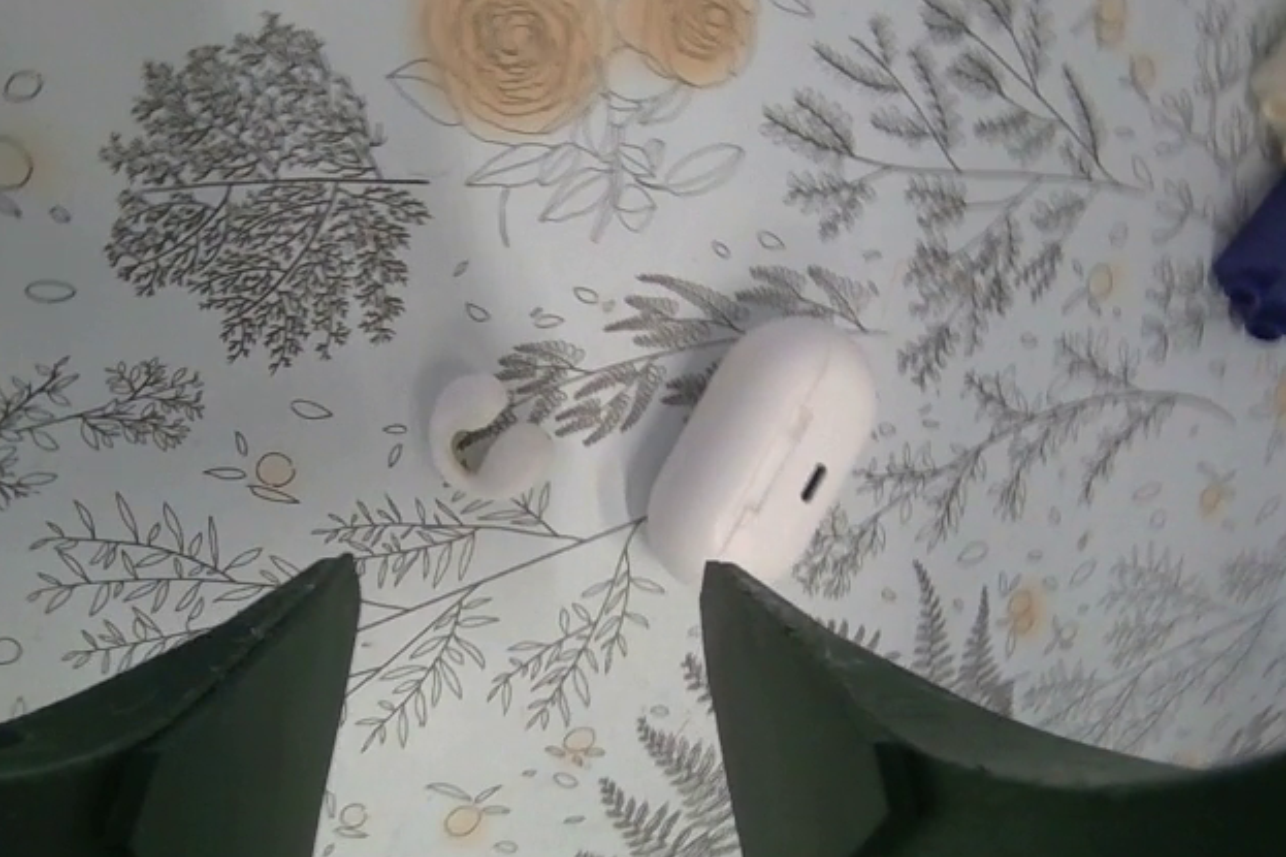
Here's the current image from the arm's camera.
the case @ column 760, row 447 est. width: 38 mm.
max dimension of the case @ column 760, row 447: 64 mm.
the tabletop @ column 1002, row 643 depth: 261 mm.
